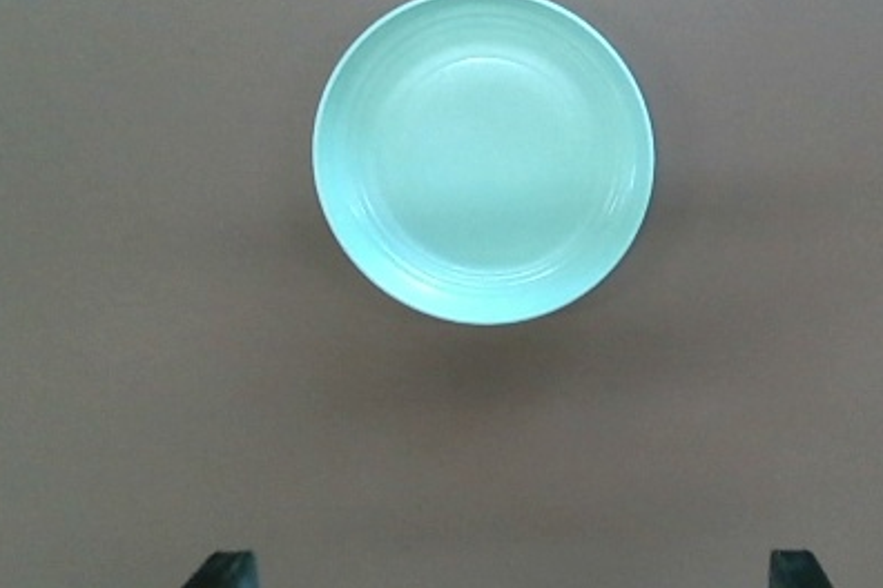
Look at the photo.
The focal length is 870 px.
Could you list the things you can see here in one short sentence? There is a pale green plate on a brownish-grey surface, with two dark gripper tips at the bottom edge.
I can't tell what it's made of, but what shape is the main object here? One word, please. Round
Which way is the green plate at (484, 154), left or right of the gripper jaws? Left.
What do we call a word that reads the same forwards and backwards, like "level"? A palindrome
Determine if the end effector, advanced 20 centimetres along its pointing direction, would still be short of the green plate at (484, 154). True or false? True.
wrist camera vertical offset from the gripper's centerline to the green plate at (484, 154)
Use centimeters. Up by 8.4 centimetres.
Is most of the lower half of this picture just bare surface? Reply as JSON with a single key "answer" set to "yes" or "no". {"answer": "yes"}
